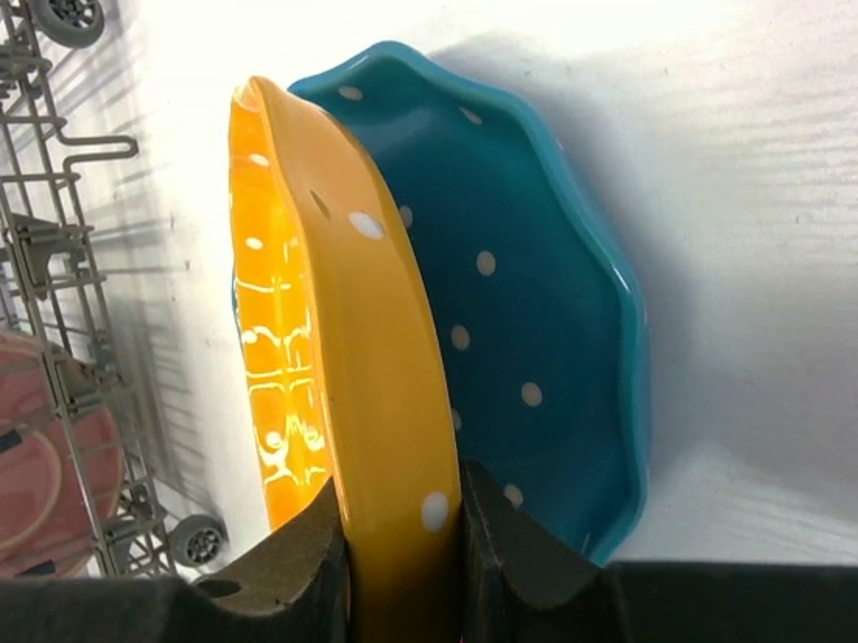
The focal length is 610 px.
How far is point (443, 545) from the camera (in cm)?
11.0
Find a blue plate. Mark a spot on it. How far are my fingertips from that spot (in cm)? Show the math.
Where the fingertips would meet: pixel (407, 474), depth ≈ 14.9 cm
Blue plate: pixel (548, 312), depth ≈ 16.7 cm
Ahead = object depth − fingertip depth = 16.7 − 14.9 = 1.8 cm
Right of the fingertips ≈ 3.8 cm
Down from the fingertips ≈ -4.1 cm
Straight-line distance = √(ahead² + right² + down²) = √(1.8² + 3.8² + (-4.1)²) = 5.9 cm
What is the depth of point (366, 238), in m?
0.113
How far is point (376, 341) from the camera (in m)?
0.106
